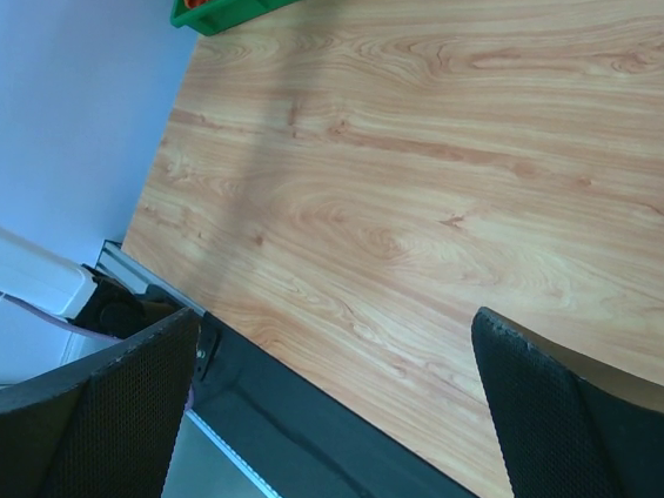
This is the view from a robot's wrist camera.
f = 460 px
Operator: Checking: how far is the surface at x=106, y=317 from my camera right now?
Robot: Along the camera's viewing axis, the surface at x=106, y=317 is 53.0 cm out.
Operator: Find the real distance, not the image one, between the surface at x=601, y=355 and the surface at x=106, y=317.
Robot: As the crow flies, the surface at x=601, y=355 to the surface at x=106, y=317 is 50.2 cm.
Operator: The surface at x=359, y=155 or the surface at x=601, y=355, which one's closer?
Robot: Comparing how far the surface at x=601, y=355 and the surface at x=359, y=155 are from the camera, the nearer is the surface at x=601, y=355.
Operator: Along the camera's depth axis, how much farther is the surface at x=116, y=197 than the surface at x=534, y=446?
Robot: Subtracting the depth of the surface at x=534, y=446 from that of the surface at x=116, y=197 gives 73.5 cm.
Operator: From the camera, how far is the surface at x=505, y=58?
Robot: The surface at x=505, y=58 is at a depth of 41.8 cm.
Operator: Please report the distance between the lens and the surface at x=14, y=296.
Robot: The surface at x=14, y=296 lies at roughly 46.9 cm from the camera.
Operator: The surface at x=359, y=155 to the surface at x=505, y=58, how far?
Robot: The direct distance between the surface at x=359, y=155 and the surface at x=505, y=58 works out to 17.4 cm.
